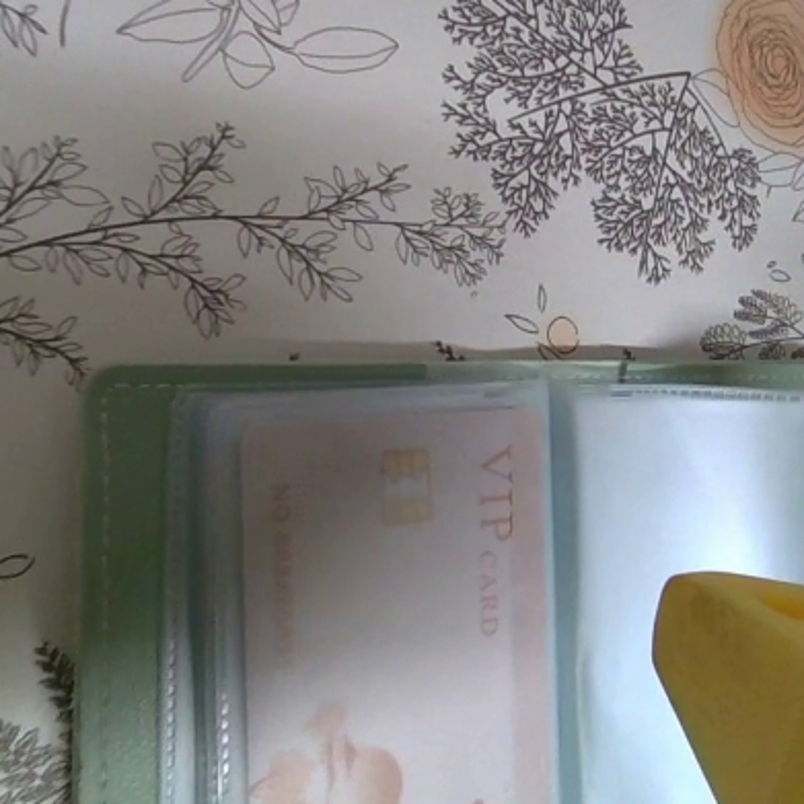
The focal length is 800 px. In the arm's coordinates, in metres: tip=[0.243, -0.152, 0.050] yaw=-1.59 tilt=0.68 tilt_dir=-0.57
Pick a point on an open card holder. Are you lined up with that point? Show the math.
Open card holder: at (124, 599)
Going straight down, the gripper lands at: (235, 556)
Error right in the image ≈ -0.016 m
Error up in the image ≈ -0.006 m
Image right, in the arm's axes = (cos(yaw), sin(yaw)) = (cos(-1.59), sin(-1.59)) = (-0.019, -1.000)
Image up, in the arm's axes = (-sin(yaw), cos(yaw)) = (1.000, -0.019)
Move = error right × image right + error up × image up = -0.016 × (-0.019, -1.000) + (-0.006) × (1.000, -0.019) = (-0.006, 0.016) m
Target = tip + move = (0.243, -0.152) + (-0.006, 0.016) = (0.237, -0.136) m
Length of the move = √((-0.006)² + 0.016²) = 0.017 m
Lined up (within 0.02 m)? 0.017 < 0.02, so yes
